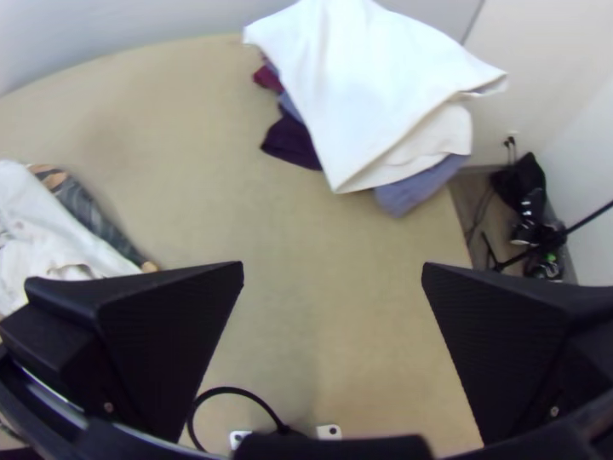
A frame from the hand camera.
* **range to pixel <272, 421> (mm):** 261
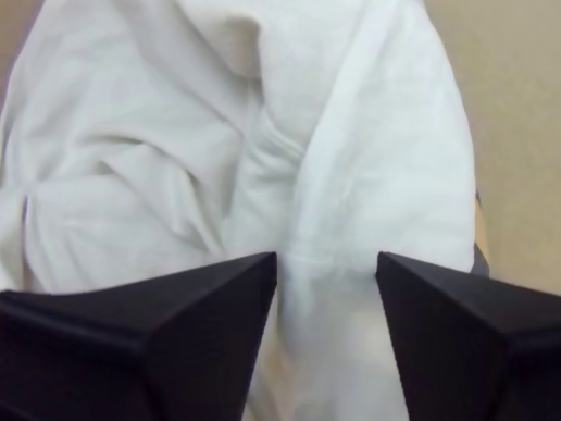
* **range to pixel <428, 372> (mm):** 69
